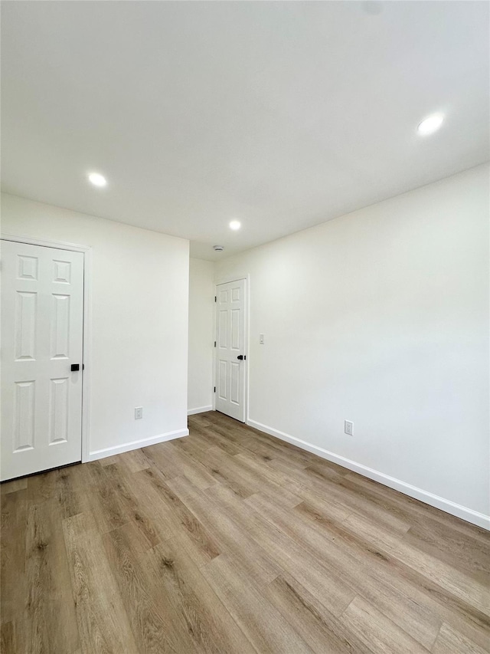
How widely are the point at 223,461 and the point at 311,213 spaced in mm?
2673

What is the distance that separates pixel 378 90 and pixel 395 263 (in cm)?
134

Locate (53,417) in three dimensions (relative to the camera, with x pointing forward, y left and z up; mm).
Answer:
(2488, 1823, -862)

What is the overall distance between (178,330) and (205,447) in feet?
4.68

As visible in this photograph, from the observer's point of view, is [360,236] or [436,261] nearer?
[436,261]

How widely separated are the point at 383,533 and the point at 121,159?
10.2 ft

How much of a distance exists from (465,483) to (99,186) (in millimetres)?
3614

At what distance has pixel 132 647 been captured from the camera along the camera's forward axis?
1.09 meters

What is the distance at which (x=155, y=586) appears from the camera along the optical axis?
1360mm

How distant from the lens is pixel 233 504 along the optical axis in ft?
6.59

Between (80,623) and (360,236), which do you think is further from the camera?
(360,236)

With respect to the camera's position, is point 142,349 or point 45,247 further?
point 142,349

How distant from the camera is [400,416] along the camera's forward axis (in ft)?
7.26

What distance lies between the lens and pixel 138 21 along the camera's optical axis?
998mm

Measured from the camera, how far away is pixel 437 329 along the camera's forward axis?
203 centimetres

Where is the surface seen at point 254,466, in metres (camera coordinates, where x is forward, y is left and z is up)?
(2.58, -0.09, -1.38)

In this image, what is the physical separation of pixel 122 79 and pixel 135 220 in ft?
5.47

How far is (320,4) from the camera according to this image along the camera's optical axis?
0.94 m

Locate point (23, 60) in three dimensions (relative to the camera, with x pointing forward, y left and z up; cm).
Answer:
(115, 98, 117)

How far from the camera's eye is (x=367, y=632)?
117 centimetres

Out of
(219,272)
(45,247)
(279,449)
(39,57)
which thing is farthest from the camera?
(219,272)

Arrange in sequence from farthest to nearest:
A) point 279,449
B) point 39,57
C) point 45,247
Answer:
1. point 279,449
2. point 45,247
3. point 39,57

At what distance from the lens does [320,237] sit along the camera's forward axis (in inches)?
113
